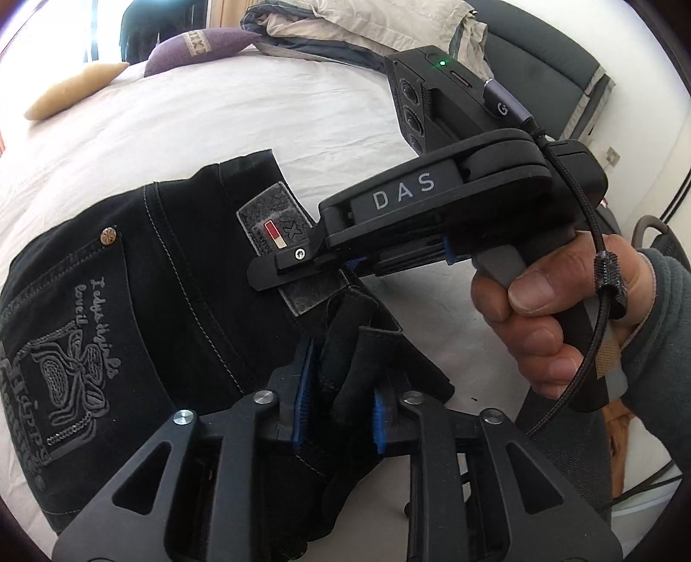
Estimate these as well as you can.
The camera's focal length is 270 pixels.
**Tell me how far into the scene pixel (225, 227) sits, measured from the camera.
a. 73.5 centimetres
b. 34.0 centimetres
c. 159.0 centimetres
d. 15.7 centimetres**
d

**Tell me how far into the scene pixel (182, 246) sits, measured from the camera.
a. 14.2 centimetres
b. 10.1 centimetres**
a

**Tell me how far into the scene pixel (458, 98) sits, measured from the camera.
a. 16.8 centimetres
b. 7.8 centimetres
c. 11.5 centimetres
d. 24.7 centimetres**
b

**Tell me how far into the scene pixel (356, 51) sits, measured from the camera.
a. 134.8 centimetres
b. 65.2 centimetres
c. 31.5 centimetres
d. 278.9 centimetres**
b

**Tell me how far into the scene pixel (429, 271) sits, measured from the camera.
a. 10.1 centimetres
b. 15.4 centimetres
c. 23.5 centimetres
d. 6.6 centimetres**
c

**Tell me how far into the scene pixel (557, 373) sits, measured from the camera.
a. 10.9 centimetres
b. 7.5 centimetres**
b

